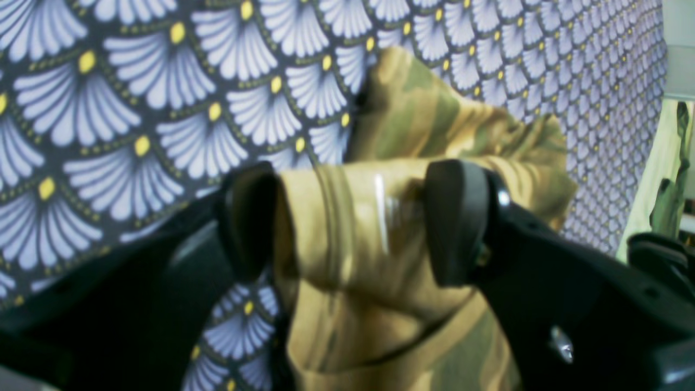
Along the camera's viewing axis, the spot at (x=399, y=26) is 15.6 centimetres out.
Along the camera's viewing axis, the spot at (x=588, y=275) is 6.0 centimetres out.
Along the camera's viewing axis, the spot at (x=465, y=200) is 8.1 centimetres out.
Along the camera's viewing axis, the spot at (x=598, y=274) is 5.9 centimetres out.
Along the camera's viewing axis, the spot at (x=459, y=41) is 18.5 centimetres out.
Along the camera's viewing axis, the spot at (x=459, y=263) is 8.5 centimetres out.
